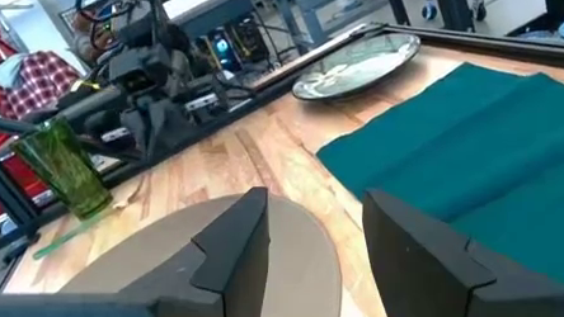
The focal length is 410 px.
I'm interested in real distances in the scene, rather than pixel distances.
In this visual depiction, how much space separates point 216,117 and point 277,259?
41.5 centimetres

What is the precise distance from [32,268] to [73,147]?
17.6 centimetres

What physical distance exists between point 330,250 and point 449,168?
0.13 m

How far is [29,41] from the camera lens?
2.69 meters

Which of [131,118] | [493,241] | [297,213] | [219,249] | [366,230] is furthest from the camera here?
[131,118]

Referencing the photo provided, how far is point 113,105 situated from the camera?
1.739 feet

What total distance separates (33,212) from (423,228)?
76.5cm

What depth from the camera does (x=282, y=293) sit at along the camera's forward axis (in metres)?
0.32

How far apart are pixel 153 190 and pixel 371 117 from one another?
0.33 m

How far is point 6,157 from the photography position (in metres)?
0.68

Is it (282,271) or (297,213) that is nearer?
(282,271)

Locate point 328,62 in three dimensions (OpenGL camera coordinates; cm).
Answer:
(8.3, 17.1, -72.8)

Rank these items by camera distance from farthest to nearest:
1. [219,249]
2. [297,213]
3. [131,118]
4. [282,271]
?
1. [131,118]
2. [297,213]
3. [282,271]
4. [219,249]

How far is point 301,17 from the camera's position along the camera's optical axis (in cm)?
229.2

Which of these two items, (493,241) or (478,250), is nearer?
(478,250)

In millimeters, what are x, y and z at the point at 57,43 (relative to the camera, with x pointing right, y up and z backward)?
(-1540, 790, -2765)

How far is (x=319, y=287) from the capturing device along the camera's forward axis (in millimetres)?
311

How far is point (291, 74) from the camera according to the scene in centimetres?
76.0

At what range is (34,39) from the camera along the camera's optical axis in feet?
8.86

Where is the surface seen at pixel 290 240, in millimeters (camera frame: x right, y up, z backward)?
(7, -73, -372)

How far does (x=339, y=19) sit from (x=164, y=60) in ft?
6.68

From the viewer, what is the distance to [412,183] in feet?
1.19

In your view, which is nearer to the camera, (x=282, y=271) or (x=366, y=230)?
(x=366, y=230)
